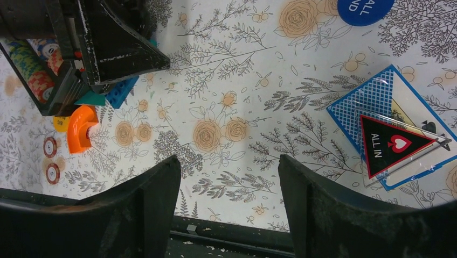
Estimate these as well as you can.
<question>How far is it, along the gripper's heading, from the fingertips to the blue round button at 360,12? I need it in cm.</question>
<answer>About 15.0cm, forward only.</answer>
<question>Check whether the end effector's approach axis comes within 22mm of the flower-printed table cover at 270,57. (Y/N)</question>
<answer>N</answer>
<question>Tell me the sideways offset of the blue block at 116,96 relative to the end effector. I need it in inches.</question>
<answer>Close to 6.5in left.</answer>
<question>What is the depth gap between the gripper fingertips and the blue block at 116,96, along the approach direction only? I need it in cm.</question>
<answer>Still 17.2cm.</answer>
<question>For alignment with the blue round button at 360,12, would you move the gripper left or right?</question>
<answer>I'm going with right.</answer>
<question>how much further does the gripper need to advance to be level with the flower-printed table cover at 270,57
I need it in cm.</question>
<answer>About 15.1cm along the axis.</answer>
